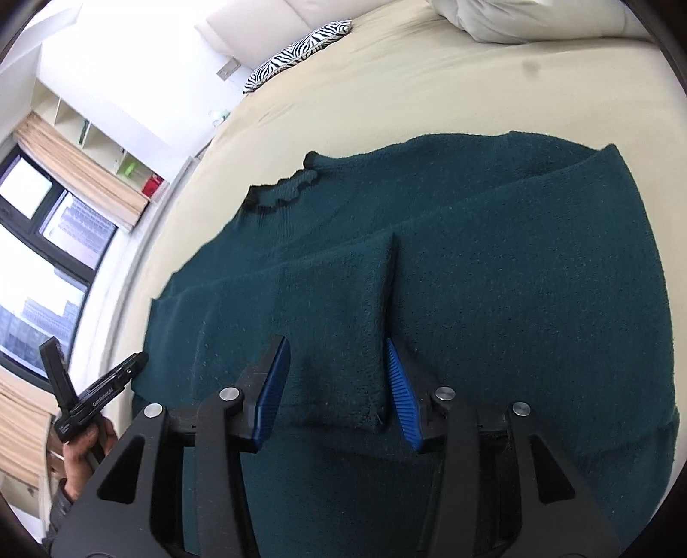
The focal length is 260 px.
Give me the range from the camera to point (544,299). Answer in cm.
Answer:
Approximately 9.3 centimeters
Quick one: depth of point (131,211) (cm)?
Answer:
Approximately 174.6 centimeters
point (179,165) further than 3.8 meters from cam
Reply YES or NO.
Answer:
NO
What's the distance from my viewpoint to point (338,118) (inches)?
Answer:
Approximately 11.3 inches
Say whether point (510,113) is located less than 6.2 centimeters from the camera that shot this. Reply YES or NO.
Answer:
NO
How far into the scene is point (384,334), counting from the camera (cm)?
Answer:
Approximately 12.8 centimeters
